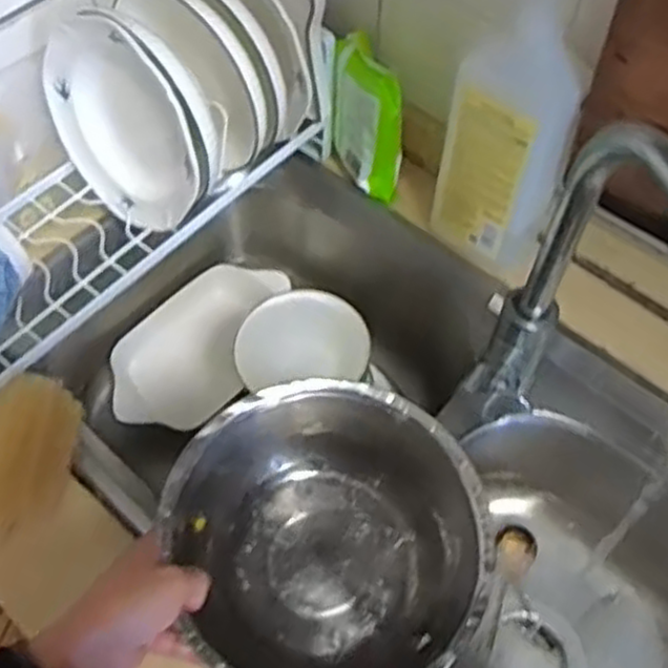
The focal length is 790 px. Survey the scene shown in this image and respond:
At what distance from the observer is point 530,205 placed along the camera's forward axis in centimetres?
69.8

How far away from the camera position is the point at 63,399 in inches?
25.31

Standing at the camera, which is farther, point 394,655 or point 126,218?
point 126,218

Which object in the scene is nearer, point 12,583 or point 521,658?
point 12,583

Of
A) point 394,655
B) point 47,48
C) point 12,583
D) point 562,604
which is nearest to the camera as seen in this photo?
point 394,655

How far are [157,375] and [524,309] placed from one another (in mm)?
444

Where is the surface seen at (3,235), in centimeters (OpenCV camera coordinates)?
(-27.0, -8.0, 64.0)

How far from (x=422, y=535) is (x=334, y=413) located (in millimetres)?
116

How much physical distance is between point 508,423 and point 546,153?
0.235 metres

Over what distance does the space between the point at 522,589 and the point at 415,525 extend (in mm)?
231

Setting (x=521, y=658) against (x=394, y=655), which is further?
(x=521, y=658)

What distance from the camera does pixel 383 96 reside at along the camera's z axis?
2.347 feet

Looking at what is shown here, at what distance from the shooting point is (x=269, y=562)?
0.577m

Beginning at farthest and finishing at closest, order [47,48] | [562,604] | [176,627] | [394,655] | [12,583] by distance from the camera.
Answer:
[562,604] → [47,48] → [12,583] → [394,655] → [176,627]

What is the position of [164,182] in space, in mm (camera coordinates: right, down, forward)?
(-156, -140, 722)

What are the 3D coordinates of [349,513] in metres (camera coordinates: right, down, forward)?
(0.011, 0.133, 0.594)

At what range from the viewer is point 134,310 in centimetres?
87.1

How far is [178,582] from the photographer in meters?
0.471

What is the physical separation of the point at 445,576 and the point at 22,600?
1.080ft

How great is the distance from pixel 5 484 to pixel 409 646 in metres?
0.331

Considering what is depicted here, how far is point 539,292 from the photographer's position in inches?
24.07

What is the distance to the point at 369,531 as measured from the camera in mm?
586

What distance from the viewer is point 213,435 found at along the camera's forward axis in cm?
54.1
